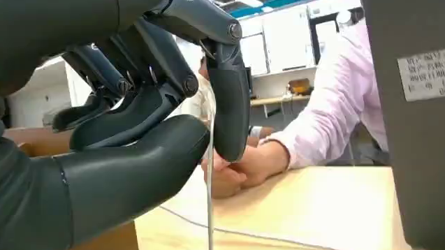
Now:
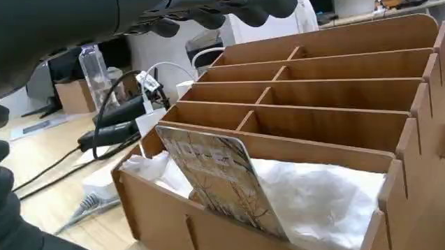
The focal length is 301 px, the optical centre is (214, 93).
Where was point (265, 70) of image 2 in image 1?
out of view
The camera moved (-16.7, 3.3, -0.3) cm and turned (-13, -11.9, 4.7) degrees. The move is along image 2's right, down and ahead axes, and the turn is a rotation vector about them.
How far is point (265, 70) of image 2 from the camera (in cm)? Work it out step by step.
In image 1: out of view, so can't triangulate
Depth ≈ 25.9 cm
